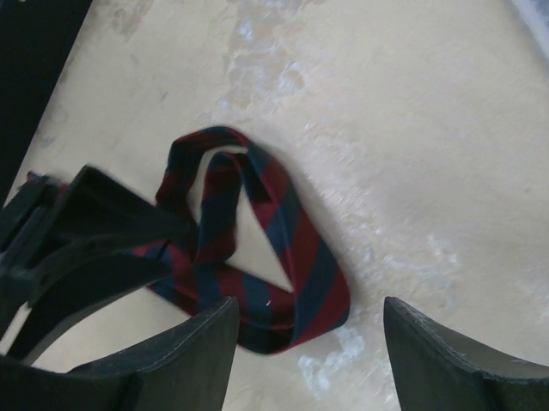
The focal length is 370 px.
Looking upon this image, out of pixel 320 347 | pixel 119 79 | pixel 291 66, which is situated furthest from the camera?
pixel 119 79

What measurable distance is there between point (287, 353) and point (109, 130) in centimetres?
30.8

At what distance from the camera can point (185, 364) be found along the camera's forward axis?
0.09 meters

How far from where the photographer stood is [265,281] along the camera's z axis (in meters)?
0.31

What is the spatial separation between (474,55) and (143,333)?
370 millimetres

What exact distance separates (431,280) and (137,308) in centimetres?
27.9

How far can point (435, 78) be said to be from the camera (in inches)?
10.21

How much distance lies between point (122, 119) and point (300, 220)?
0.26 m

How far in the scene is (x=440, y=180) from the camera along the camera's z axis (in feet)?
0.82

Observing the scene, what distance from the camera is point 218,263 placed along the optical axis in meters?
0.33

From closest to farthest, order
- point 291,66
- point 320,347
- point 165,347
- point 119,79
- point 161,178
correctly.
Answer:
point 165,347
point 320,347
point 291,66
point 161,178
point 119,79

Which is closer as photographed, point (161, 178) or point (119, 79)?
point (161, 178)

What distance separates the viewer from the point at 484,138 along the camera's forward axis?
0.779ft

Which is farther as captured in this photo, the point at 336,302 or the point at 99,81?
the point at 99,81

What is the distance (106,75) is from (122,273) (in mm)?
259

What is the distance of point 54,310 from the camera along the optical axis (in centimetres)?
25.2

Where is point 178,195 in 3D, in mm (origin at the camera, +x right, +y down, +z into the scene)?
(-89, -10, 361)

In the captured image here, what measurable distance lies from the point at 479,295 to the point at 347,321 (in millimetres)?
94

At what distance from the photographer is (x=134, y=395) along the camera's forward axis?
6.4cm

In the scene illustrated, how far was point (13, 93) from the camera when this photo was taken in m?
0.46

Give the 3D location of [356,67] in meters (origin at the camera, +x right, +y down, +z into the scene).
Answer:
(0.065, -0.110, 0.291)

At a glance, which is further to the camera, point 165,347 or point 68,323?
point 68,323

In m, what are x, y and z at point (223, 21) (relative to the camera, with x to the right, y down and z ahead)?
(-0.048, -0.178, 0.367)
